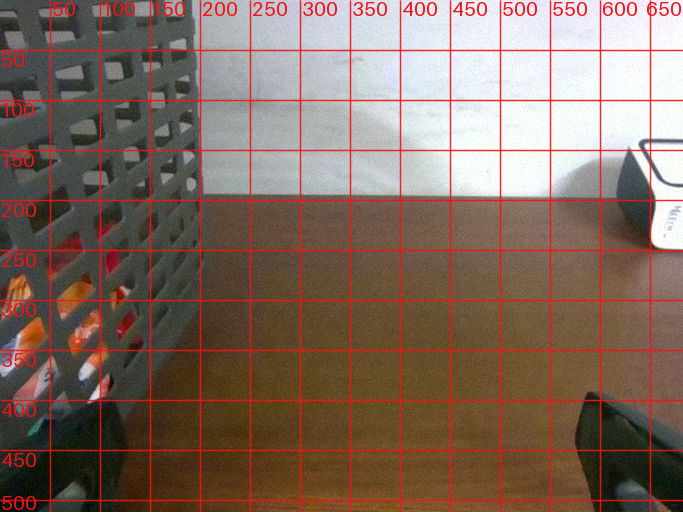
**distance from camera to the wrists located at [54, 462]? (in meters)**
approximately 0.07 meters

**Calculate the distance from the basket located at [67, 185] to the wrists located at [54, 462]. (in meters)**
approximately 0.17 meters

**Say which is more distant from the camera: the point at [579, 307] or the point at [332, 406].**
the point at [579, 307]

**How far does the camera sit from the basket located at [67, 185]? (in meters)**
approximately 0.21 meters

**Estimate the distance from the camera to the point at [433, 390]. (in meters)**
approximately 0.33 meters

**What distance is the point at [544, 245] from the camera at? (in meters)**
approximately 0.50 meters

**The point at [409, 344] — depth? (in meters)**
approximately 0.37 meters

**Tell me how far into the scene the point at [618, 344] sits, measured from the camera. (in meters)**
approximately 0.36 meters

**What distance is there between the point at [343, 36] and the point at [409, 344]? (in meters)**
approximately 0.38 meters

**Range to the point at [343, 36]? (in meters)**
approximately 0.54 meters

